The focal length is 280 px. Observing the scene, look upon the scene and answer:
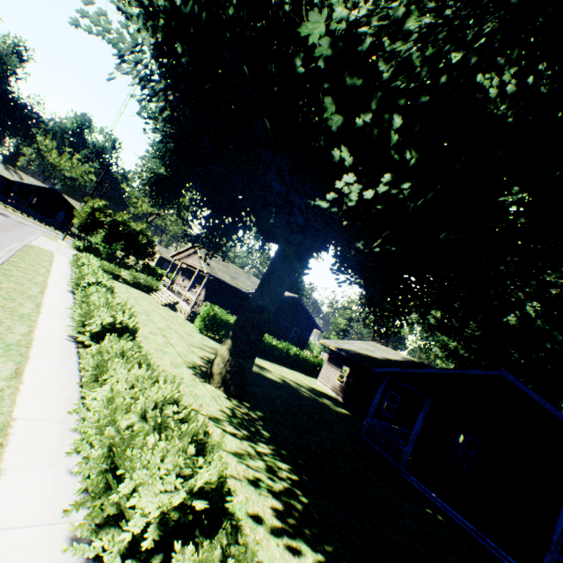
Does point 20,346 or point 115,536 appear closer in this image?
point 115,536

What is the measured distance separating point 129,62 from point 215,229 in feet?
20.8

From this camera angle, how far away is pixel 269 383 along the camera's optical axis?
1700 cm

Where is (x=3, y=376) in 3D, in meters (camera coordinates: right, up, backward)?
(-5.81, -1.97, -5.88)

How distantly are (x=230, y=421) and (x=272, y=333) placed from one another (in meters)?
20.8

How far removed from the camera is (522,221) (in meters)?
6.44

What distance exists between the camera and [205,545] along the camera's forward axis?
11.3 feet

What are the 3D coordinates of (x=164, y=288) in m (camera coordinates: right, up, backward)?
(-12.63, -0.80, -30.27)

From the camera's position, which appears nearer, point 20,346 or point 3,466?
point 3,466

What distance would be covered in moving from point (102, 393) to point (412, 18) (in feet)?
35.8

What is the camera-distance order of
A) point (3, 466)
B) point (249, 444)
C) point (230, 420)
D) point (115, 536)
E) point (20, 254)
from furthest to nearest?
point (20, 254) → point (230, 420) → point (249, 444) → point (3, 466) → point (115, 536)

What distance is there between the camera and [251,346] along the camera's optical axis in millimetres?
12094

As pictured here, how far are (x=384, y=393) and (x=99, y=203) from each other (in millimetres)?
38741

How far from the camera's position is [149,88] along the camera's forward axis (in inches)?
271

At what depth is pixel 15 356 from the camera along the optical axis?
6.75m

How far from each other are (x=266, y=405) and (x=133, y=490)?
920 cm

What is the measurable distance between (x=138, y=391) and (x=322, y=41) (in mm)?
9211

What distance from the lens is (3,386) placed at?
5578mm

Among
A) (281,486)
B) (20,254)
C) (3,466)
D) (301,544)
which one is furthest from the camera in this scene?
(20,254)

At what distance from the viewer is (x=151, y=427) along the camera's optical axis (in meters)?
4.89

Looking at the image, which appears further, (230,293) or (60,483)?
(230,293)

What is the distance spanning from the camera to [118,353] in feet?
25.5

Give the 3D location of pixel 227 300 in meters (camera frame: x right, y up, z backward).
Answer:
(-5.83, -2.04, -30.33)
